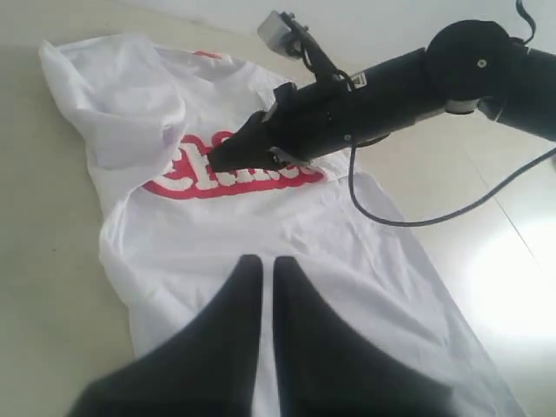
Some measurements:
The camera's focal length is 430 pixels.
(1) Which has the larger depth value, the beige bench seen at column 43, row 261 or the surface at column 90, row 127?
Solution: The surface at column 90, row 127.
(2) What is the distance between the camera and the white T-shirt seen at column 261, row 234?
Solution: 48.1 centimetres.
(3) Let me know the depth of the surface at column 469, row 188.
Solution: 84.9 centimetres.
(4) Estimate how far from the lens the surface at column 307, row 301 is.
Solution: 8.8 centimetres.
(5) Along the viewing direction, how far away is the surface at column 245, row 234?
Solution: 46.9 centimetres.
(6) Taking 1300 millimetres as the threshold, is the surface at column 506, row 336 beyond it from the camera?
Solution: Nope.
